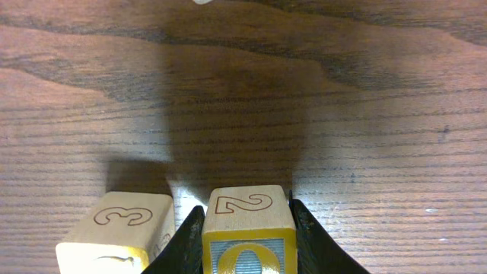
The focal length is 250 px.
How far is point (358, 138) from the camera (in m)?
0.095
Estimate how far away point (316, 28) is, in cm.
8.3
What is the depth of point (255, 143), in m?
0.097
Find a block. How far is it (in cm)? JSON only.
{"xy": [249, 227], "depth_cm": 7.5}
